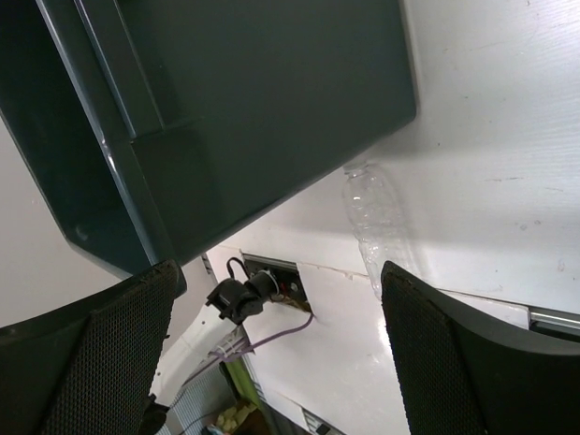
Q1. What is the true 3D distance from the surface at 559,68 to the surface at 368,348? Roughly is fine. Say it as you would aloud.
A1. Five hundred twenty-eight millimetres

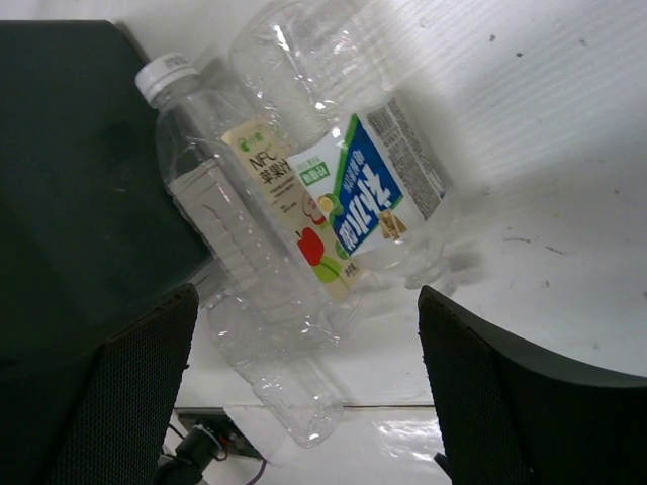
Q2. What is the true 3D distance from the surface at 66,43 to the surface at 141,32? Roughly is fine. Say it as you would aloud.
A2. Sixty-one millimetres

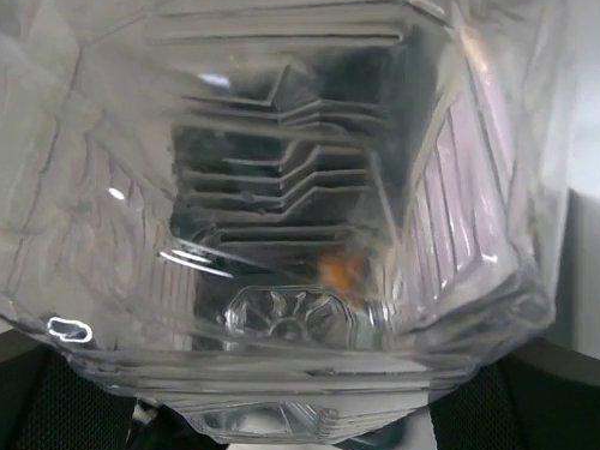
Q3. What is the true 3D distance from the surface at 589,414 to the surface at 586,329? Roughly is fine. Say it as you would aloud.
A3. Five hundred twenty-three millimetres

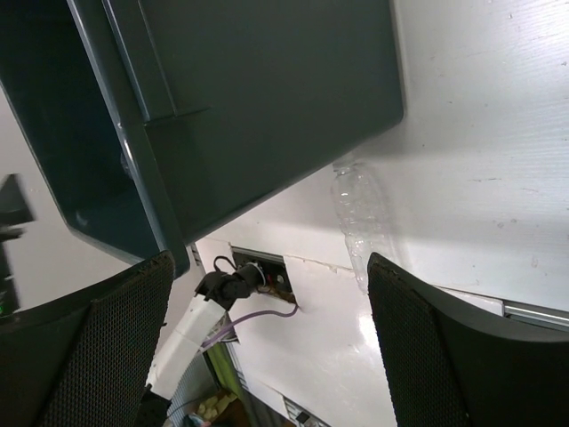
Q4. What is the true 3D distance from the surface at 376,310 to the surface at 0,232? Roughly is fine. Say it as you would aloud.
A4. Five hundred fifty-four millimetres

